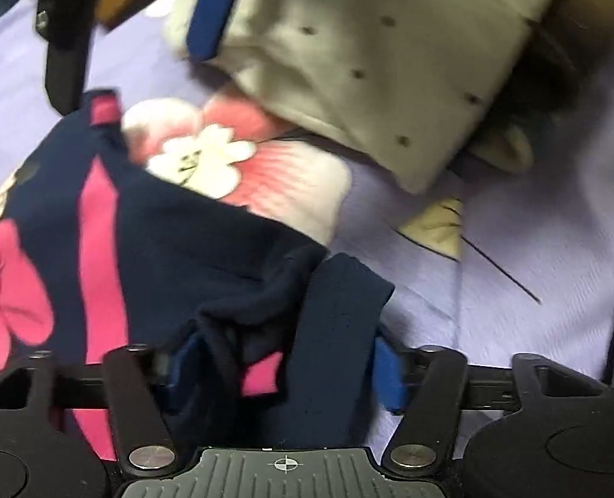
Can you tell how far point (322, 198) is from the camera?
18.9 centimeters.

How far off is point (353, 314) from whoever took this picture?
Looks like 13.6 centimeters.

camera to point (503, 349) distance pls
Roughly 14.4 centimeters from the viewpoint.

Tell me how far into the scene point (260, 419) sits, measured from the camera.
14.1 centimeters, roughly.

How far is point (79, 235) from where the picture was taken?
Maybe 17.7 centimeters.

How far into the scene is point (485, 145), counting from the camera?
About 17.6 centimeters.

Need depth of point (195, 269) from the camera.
Close to 16.3 centimeters.

